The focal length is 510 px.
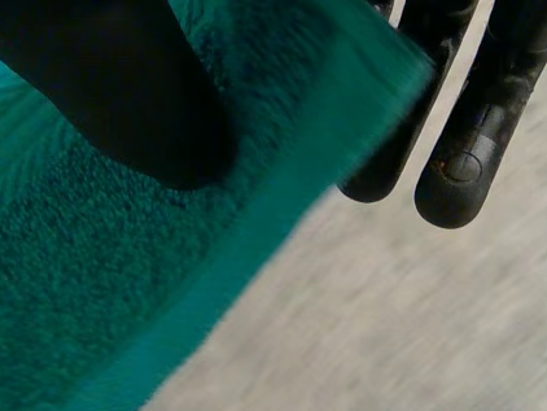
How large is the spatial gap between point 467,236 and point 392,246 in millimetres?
80

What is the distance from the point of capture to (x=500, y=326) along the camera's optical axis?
1.662 ft

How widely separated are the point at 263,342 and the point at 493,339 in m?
0.233

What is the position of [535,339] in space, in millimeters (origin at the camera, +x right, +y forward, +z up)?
(265, 501, -135)

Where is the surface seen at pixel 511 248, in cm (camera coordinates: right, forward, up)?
(24.7, 51.9, -4.4)

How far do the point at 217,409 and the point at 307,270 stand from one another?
16.8cm

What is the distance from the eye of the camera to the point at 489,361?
0.502 metres

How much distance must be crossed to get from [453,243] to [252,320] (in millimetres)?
224

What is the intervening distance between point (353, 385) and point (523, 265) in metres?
0.214

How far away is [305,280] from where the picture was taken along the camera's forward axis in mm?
530

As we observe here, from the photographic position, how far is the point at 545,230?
51.9 centimetres

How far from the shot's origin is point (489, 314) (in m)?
0.510

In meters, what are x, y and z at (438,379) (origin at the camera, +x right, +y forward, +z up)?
(0.166, 0.504, -0.175)

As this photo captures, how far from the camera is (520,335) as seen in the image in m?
0.503

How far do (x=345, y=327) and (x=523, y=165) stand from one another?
25.5cm

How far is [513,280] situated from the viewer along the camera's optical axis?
20.20 inches

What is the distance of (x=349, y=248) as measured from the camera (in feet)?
1.747

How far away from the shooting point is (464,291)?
1.692ft
